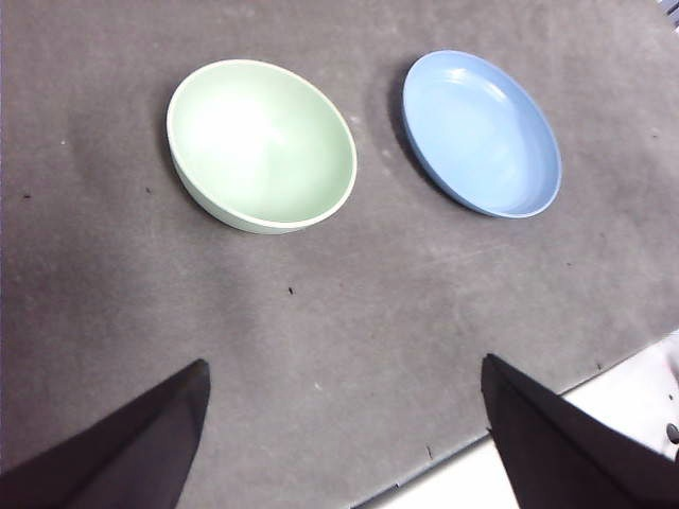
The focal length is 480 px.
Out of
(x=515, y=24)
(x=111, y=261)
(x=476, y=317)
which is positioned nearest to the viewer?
(x=111, y=261)

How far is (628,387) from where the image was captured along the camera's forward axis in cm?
48.8

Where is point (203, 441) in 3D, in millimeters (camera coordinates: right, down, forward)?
(-90, 116, 301)

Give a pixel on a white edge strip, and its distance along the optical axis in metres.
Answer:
(626, 404), 0.477 metres

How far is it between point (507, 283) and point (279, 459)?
0.893 feet

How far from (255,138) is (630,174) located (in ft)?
1.69

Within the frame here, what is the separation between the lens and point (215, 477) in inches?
11.68

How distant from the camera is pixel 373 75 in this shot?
49.4 centimetres

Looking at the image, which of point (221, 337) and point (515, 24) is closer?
point (221, 337)

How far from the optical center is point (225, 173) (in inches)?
14.45

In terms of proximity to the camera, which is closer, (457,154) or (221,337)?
(221,337)

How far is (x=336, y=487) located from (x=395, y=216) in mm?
227

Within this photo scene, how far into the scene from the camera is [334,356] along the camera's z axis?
1.182ft

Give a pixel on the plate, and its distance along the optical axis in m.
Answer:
[479, 132], 0.531 m

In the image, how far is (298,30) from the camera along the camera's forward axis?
18.51 inches

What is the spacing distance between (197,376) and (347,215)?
31.1 cm

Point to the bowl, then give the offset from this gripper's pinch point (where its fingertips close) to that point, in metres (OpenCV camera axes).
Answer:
(260, 144), offset (-0.071, -0.119, 0.267)

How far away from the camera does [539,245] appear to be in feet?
1.67

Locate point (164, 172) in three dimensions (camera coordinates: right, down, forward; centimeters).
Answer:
(-13.5, -6.1, 35.7)

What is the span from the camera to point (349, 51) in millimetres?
491
